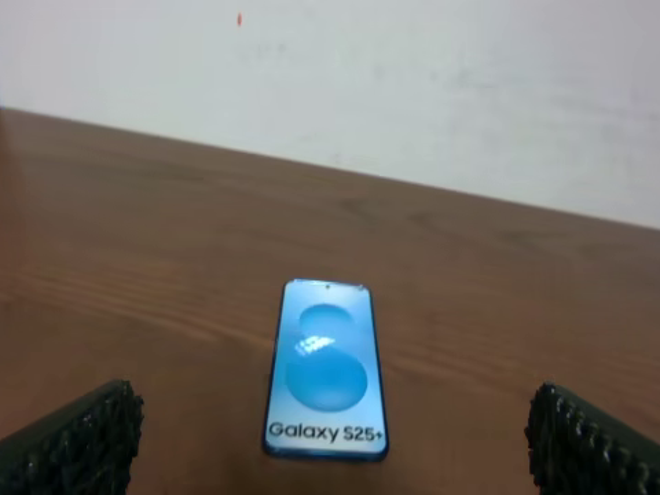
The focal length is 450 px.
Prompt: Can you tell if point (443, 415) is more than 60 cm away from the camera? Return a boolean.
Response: False

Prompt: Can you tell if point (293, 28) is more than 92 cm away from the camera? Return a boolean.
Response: False

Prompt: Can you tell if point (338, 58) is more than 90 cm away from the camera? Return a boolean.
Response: False

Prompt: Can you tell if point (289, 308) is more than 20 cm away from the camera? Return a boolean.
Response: True

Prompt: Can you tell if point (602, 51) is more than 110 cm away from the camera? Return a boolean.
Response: False

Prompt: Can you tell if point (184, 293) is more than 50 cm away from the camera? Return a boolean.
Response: False

